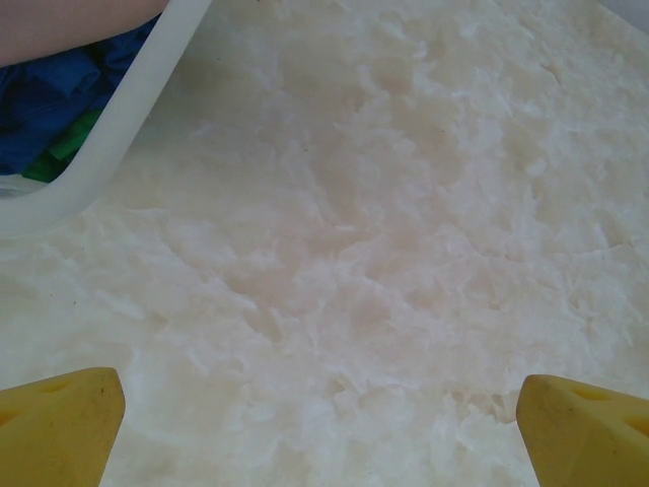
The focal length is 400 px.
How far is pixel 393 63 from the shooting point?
32.1 cm

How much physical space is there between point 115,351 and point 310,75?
228 millimetres

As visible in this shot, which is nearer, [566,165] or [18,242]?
[18,242]

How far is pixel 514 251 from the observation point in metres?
0.330

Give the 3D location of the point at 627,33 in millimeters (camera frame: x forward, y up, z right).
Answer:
(426, 229, 333)

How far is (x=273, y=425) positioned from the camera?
24.7cm

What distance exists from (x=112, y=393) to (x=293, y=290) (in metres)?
0.177

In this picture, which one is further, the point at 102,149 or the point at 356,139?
the point at 356,139

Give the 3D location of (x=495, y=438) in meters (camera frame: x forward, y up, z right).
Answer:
(0.295, -0.143, 0.133)

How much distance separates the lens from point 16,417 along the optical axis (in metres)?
0.068

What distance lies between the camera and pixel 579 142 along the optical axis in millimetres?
376

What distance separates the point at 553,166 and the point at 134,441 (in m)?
0.391

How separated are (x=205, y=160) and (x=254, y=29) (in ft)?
0.352

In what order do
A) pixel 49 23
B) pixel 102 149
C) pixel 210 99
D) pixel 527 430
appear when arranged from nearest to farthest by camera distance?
pixel 527 430 < pixel 102 149 < pixel 49 23 < pixel 210 99

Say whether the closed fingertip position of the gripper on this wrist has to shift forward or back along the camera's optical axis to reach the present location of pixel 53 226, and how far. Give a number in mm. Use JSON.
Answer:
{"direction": "forward", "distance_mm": 42}

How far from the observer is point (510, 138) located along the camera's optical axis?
1.144 feet

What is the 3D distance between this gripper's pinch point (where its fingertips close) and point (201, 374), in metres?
0.167

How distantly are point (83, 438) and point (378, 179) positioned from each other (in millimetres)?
254

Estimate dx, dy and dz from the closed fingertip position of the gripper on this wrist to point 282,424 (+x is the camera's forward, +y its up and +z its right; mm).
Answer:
(155, -77, -23)

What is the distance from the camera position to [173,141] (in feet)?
0.839

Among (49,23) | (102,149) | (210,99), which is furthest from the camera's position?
(210,99)

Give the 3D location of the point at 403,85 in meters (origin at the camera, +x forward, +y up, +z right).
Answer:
(0.320, 0.130, 0.069)

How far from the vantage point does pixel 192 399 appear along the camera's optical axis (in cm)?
23.5

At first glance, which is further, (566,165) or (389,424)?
(566,165)

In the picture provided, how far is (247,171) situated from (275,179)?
0.019 m

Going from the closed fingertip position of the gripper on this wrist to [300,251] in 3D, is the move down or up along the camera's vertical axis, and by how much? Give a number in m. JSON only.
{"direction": "up", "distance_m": 0.031}

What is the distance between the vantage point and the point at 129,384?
0.226 m
